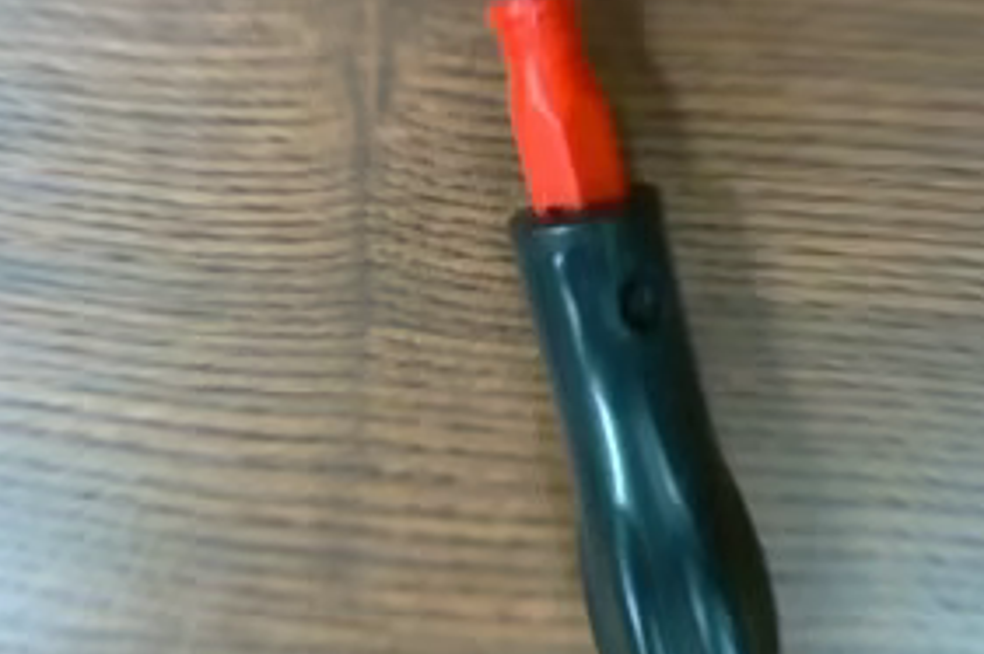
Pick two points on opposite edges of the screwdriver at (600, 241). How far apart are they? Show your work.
Physical size ~ 1.7 cm
Edge pixels: (518, 262), (664, 225)
Size in the image = sqrt((664 - 518)**2 + (262 - 225)**2) = 151 px
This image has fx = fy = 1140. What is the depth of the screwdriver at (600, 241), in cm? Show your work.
Depth = focal length * physical size / size in the image = 1140 * 1.7 / 151 = 12.8 cm
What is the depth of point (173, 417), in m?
0.146
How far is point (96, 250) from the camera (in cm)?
13.9
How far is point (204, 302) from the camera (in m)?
0.141
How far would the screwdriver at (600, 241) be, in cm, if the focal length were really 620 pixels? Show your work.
Depth = focal length * physical size / size in the image = 620 * 1.7 / 151 = 7.0 cm
